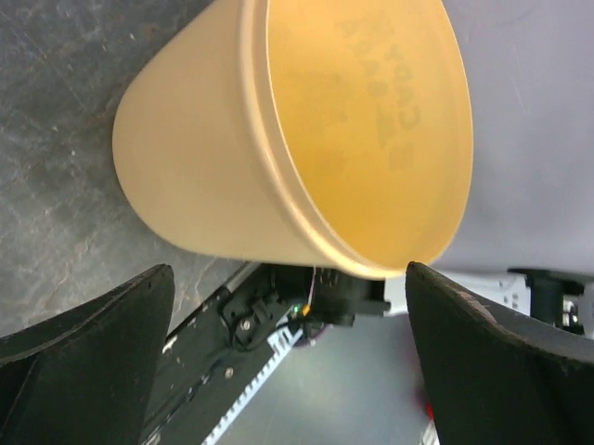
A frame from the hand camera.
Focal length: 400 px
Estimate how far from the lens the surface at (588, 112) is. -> 48.0cm
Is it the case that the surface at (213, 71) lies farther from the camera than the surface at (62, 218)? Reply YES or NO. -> NO
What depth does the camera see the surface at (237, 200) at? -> 24.1cm
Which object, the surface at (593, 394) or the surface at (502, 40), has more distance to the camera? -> the surface at (502, 40)
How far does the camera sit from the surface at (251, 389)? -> 47.0cm
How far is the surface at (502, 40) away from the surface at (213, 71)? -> 42.9cm
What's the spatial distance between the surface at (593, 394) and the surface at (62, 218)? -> 37.4cm
